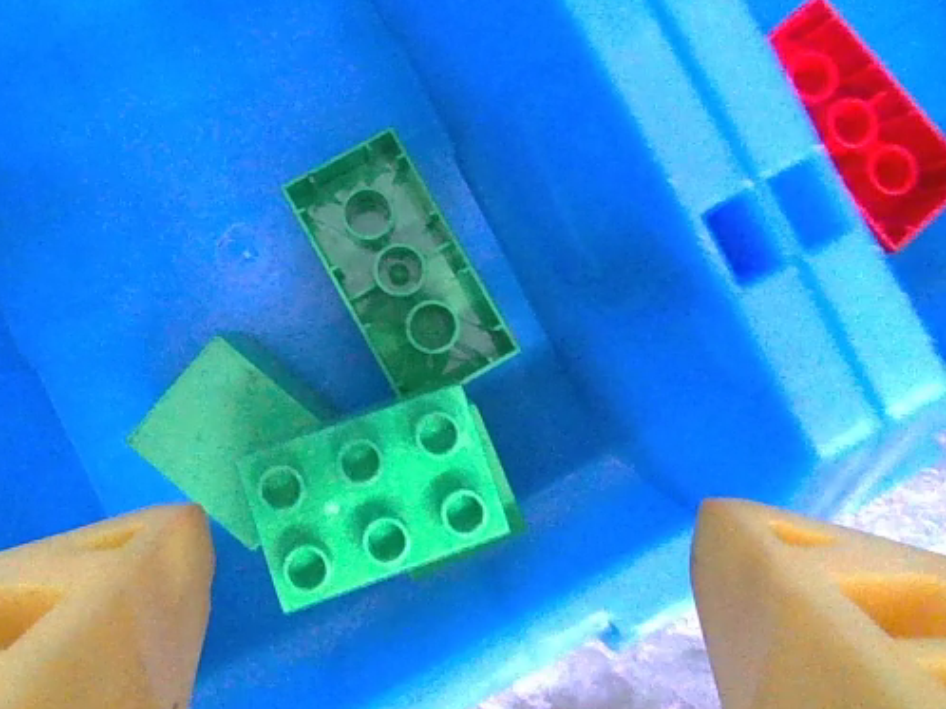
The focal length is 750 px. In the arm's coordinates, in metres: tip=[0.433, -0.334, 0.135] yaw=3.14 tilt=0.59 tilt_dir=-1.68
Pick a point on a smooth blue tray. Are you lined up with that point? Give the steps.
Smooth blue tray: at (658, 227)
Spot straight below the gripper: (427, 478)
Gap right in the picture ~ 0.032 m
Gap up in the picture ~ 0.042 m
Picture right, in the arm's axes = (cos(yaw), sin(yaw)) = (cos(3.14), sin(3.14)) = (-1.000, 0.002)
Picture up, in the arm's axes = (-sin(yaw), cos(yaw)) = (-0.002, -1.000)
Move = gap right * picture right + gap up * picture up = 0.032 * (-1.000, 0.002) + 0.042 * (-0.002, -1.000) = (-0.032, -0.042) m
Target = tip + move = (0.433, -0.334) + (-0.032, -0.042) = (0.401, -0.376) m
Length of the move = sqrt((-0.032)**2 + (-0.042)**2) = 0.053 m
Lined up (within 0.02 m)? 0.053 >= 0.02, so no
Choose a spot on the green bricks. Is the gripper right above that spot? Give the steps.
Green bricks: at (401, 284)
Spot straight below the gripper: (427, 478)
Gap right in the picture ~ -0.005 m
Gap up in the picture ~ 0.043 m
Picture right, in the arm's axes = (cos(yaw), sin(yaw)) = (cos(3.14), sin(3.14)) = (-1.000, 0.002)
Picture up, in the arm's axes = (-sin(yaw), cos(yaw)) = (-0.002, -1.000)
Move = gap right * picture right + gap up * picture up = -0.005 * (-1.000, 0.002) + 0.043 * (-0.002, -1.000) = (0.005, -0.043) m
Target = tip + move = (0.433, -0.334) + (0.005, -0.043) = (0.438, -0.377) m
Length of the move = sqrt(0.005**2 + (-0.043)**2) = 0.043 m
Lined up (within 0.02 m)? 0.043 >= 0.02, so no
